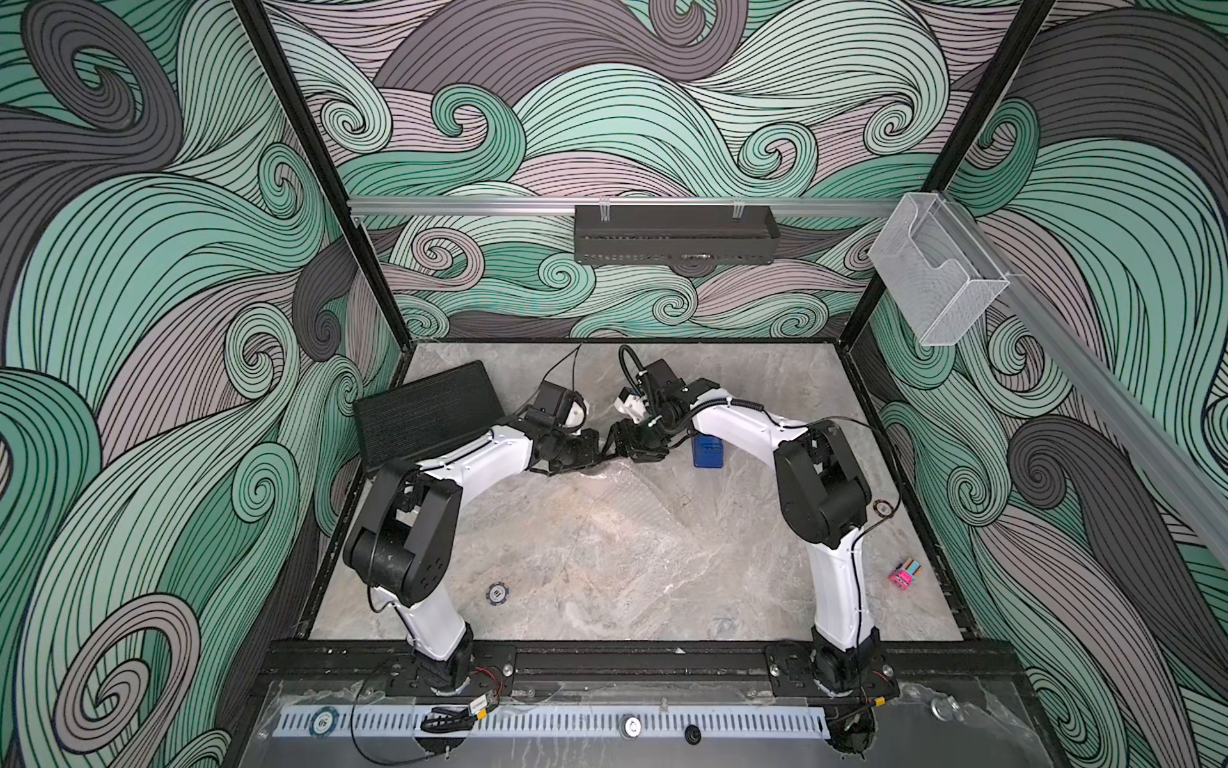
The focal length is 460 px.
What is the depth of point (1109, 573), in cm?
63.2
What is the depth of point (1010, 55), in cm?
75.8
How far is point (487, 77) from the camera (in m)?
0.811
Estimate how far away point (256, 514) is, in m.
0.754
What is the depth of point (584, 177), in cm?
95.7
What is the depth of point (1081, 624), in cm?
66.6
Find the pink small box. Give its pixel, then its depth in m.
(902, 576), 0.821 m
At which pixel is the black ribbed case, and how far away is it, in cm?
(395, 427), 99.6 cm
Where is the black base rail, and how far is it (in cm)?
(387, 664), 74.9 cm
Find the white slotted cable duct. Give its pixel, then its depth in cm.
(287, 722), 70.6 cm
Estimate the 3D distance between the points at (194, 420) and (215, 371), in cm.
7.7
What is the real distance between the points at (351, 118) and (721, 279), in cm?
84.2
